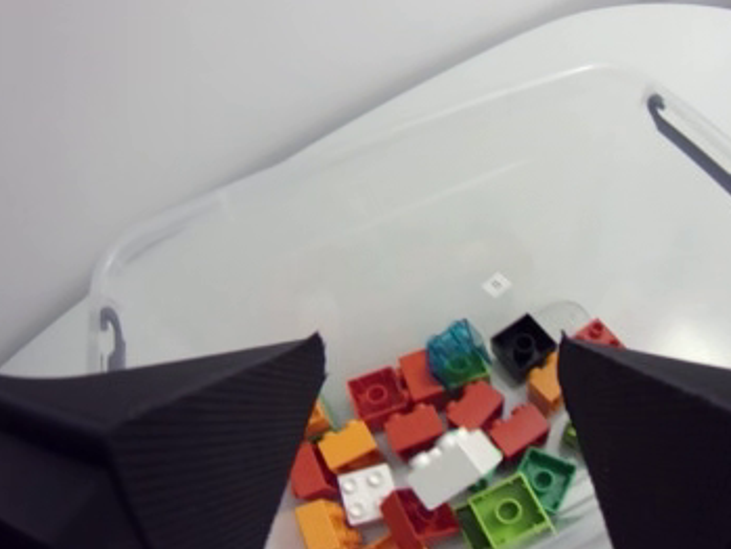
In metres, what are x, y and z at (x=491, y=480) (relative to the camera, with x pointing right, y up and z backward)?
(0.069, -0.122, -0.252)

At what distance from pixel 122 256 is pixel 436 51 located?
47.5 centimetres

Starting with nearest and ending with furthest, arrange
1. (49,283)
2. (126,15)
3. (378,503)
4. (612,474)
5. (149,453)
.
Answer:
(149,453), (612,474), (378,503), (126,15), (49,283)

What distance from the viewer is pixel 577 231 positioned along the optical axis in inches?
10.41

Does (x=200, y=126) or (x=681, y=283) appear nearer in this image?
(x=681, y=283)

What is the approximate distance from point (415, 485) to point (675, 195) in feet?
0.672

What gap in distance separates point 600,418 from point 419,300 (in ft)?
0.619

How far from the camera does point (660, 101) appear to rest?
18.4 centimetres

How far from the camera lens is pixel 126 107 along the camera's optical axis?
14.91 inches

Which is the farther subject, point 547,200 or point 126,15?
point 126,15

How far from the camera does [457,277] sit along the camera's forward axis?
26.5cm

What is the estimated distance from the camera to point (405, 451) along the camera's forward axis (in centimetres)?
26.0

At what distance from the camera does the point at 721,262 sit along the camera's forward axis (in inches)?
7.21

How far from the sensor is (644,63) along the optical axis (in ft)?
1.562

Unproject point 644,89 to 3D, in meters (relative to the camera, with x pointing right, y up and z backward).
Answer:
(0.134, 0.089, -0.189)

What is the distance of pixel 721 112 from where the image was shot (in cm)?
40.2

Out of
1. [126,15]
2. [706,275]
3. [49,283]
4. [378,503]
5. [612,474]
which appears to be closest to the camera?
[612,474]

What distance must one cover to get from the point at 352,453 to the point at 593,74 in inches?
9.60

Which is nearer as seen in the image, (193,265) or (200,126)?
(193,265)

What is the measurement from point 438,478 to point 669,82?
510 millimetres

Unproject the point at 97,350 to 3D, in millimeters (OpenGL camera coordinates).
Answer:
(-108, -32, -167)

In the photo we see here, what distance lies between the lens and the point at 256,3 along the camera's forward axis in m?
0.385

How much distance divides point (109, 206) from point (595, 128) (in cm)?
43.2
